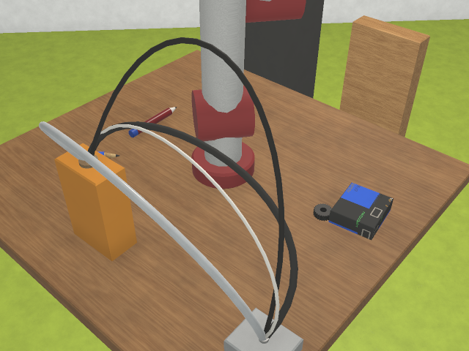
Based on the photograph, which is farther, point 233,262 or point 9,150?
point 9,150

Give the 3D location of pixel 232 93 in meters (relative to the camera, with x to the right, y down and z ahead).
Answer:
(-0.003, -0.128, 0.836)

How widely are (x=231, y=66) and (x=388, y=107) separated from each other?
205.8 cm

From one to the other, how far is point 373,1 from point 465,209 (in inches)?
76.71

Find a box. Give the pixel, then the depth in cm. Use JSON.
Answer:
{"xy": [360, 210], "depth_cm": 85.3}

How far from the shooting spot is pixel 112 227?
77.1 centimetres

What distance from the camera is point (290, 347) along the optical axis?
663 mm

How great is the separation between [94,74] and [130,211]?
8.418 ft

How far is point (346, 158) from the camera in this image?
1.005 meters

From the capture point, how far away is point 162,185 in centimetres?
94.3

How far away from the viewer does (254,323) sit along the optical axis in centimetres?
63.9

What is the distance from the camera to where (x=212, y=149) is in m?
0.691

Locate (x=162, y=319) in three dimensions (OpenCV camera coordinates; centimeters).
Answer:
(-9.8, 19.7, 72.5)

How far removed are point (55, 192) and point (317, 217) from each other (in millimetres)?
454

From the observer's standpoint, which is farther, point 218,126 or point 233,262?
point 218,126

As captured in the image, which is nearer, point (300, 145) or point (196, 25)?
point (300, 145)

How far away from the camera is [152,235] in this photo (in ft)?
2.780

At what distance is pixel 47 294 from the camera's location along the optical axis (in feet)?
6.314
